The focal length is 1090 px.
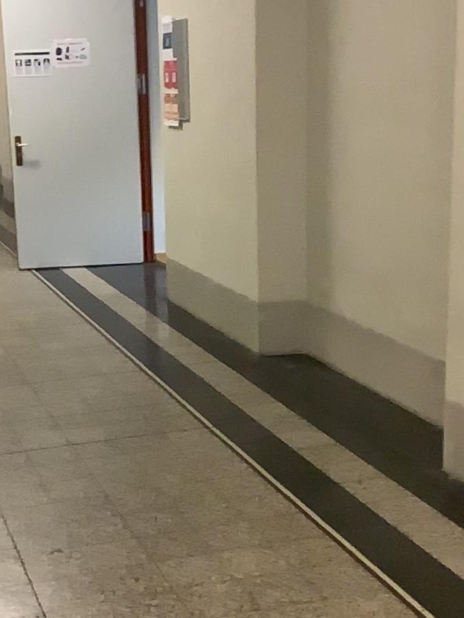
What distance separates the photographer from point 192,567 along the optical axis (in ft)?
11.2

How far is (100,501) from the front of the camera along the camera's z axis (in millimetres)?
3939

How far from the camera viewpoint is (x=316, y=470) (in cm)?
423

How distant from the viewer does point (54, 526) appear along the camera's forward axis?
371 cm

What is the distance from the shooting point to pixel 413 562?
11.3ft

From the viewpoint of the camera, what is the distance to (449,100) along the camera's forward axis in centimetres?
429

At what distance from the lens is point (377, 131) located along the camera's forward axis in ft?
16.5

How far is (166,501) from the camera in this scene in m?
3.94
